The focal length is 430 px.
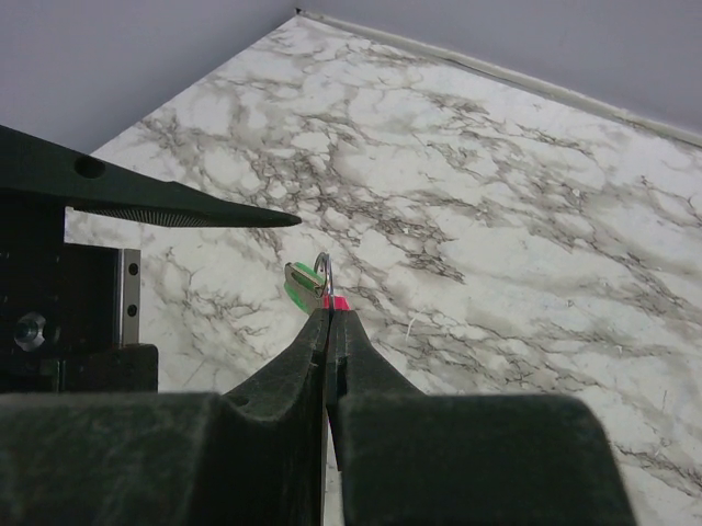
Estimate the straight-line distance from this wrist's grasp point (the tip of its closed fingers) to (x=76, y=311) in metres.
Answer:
0.112

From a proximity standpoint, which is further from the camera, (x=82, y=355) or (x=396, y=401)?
(x=82, y=355)

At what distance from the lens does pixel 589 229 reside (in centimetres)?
46.9

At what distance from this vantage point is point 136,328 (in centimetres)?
20.8

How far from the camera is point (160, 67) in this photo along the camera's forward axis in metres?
0.690

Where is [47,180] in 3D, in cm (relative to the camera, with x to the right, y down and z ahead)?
(-10.1, -2.8, 14.1)

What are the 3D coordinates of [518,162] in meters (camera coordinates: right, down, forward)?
(0.205, -0.127, 0.533)

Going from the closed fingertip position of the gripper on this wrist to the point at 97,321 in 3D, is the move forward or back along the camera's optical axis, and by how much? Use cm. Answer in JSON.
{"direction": "forward", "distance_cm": 4.0}

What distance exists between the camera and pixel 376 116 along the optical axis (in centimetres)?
60.9

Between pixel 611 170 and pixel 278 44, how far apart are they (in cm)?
56.6

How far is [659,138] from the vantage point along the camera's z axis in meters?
0.535

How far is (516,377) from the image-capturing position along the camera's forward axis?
0.387 meters

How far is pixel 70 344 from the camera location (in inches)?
6.90

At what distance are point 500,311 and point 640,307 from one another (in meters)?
0.132

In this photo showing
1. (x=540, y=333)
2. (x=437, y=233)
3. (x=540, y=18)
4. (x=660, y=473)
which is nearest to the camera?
(x=660, y=473)

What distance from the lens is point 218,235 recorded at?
51.4 cm

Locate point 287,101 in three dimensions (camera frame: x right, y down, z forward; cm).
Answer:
(-9.8, -24.7, 64.8)

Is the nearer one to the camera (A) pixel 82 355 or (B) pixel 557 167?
(A) pixel 82 355

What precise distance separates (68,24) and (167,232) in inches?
12.67

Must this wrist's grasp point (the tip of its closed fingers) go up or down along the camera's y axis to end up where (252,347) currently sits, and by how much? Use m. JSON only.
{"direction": "down", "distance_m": 0.064}

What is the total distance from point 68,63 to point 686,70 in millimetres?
795

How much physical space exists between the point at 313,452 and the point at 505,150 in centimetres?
55.1

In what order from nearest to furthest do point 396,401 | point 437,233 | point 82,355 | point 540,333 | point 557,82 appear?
point 396,401
point 82,355
point 540,333
point 437,233
point 557,82

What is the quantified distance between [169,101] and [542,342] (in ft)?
2.094

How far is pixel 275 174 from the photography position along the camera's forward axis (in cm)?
56.2

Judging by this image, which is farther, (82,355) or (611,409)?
(611,409)

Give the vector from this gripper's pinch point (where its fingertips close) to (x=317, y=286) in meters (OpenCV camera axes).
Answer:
(-0.008, -0.010, 0.026)
